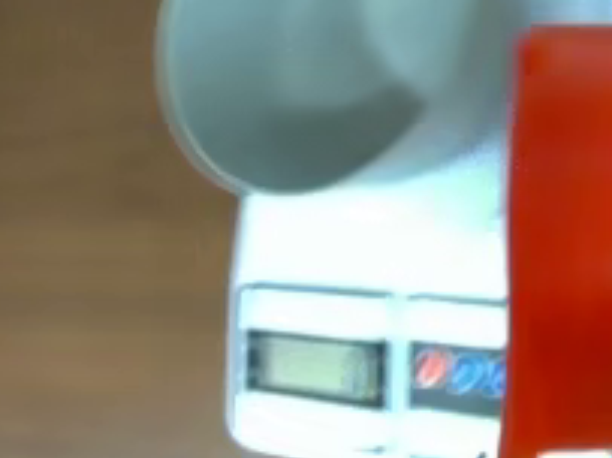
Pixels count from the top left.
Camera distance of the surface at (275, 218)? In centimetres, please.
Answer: ~37.8 cm
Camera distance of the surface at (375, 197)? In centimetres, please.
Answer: ~33.5 cm
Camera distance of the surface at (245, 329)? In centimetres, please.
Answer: ~38.6 cm
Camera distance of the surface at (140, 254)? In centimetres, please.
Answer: ~45.9 cm
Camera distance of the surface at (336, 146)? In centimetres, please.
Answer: ~33.4 cm
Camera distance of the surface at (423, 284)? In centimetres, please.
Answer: ~33.4 cm
